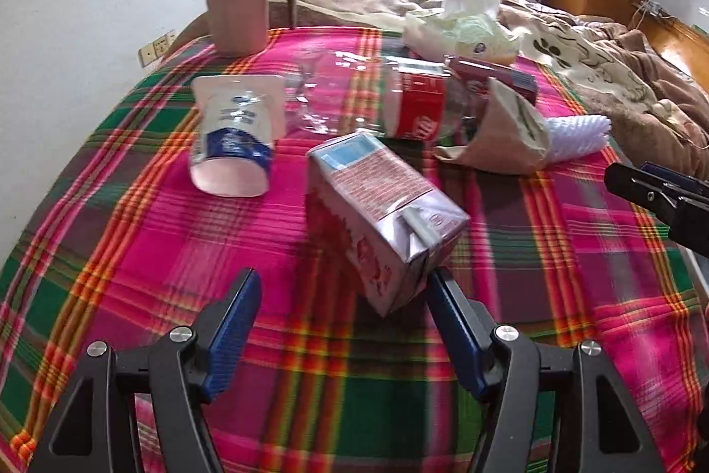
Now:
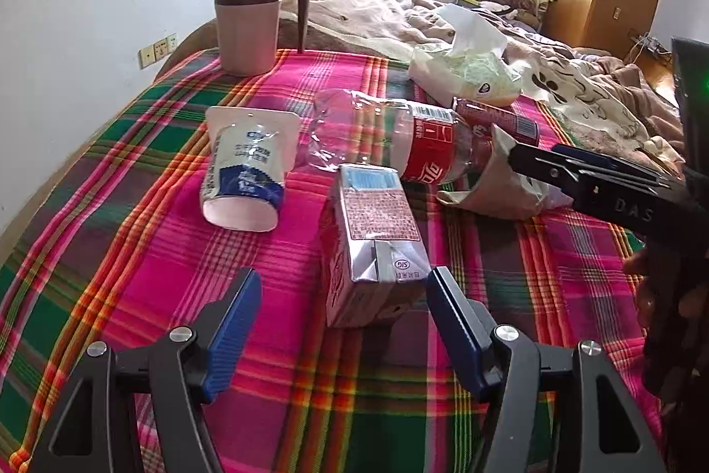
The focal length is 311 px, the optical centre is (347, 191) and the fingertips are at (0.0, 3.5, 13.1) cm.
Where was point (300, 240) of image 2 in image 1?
[292, 201]
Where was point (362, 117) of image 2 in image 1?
[355, 83]
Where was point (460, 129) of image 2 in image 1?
[453, 83]
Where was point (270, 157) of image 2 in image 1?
[257, 119]
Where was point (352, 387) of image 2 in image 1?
[345, 349]
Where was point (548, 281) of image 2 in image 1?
[556, 235]
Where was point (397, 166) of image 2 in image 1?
[389, 124]
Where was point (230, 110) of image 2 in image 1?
[216, 78]
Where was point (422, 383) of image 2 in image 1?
[420, 345]
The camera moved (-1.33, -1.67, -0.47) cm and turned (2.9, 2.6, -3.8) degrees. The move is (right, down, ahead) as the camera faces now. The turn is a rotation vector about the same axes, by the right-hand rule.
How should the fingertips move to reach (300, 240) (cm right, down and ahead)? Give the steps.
Match in image 1: (292, 201)
Lens distortion: small
With the camera's turn undone = (292, 201) rotated by (-2.9, -2.6, 3.8) degrees = (276, 213)
Disparity in y = 213 - 240 = -27 px
Pixels from centre = 213 - 191 = 22 px
Depth = (focal length * move down - pixels from centre * move ahead) / disparity = (311 * (-1.67) - 22 * (-0.47)) / (-27) = (-519.37 - (-10.34)) / (-27) = -509.03 / (-27) = 18.9 cm
Right of the camera = (x - centre x) * depth / focal length = (300 - 347) * 18.9 / 311 = -2.9 cm
Down from the camera = (y - centre y) * depth / focal length = (240 - 191) * 18.9 / 311 = 3.0 cm
Offset = (right, down, depth) - fingertips = (-2.9, 3.0, 18.9) - (0.0, 3.5, 13.1) = (-2.9, -0.5, 5.8) cm
Between the fingers? no
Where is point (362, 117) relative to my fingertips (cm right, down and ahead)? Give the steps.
Match in image 1: (355, 83)
Lens distortion: too large to triangulate
Depth by eye ≈ 20.9 cm
Right of the camera ≈ 1.1 cm
Down from the camera ≈ -5.1 cm
Offset = (right, down, depth) - fingertips = (1.1, -5.1, 20.9) - (0.0, 3.5, 13.1) = (1.1, -8.6, 7.8) cm
Between the fingers? no
